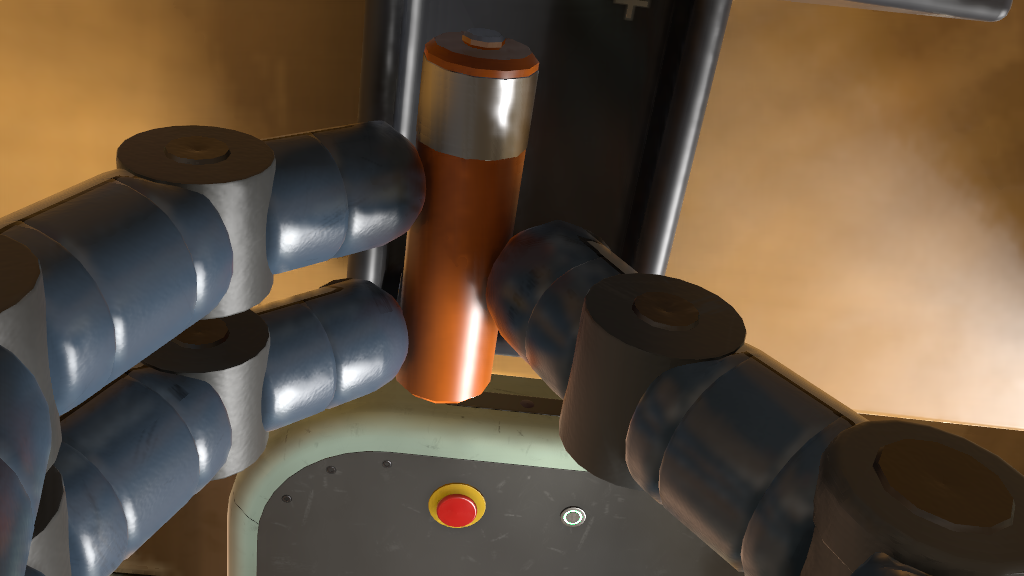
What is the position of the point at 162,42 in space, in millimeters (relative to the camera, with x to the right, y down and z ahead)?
(-55, -39, 151)

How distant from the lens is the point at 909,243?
170mm

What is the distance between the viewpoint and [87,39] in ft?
0.493

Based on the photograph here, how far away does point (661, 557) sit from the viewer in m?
0.827

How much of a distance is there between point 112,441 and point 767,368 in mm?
67

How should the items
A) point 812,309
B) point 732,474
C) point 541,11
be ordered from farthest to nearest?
point 812,309 → point 541,11 → point 732,474

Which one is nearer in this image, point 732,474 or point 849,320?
point 732,474

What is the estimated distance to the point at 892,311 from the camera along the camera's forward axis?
177 mm

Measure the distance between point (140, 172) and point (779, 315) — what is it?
121 mm

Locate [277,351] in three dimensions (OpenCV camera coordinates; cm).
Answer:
(-2.8, 0.8, 11.5)

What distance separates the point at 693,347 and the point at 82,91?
11.0 cm

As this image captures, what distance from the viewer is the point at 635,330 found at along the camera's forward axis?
0.102 meters

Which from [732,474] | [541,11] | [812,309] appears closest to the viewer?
[732,474]

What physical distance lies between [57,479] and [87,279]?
0.021 meters

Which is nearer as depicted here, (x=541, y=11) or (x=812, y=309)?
(x=541, y=11)

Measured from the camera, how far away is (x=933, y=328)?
0.179m

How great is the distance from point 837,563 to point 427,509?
2.418ft

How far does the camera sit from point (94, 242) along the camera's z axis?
0.273 feet

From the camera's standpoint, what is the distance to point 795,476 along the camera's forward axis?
88 millimetres

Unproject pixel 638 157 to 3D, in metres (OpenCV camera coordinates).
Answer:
(0.021, -0.022, 0.157)

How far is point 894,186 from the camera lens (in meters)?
0.165

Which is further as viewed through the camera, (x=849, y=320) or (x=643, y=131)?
(x=849, y=320)
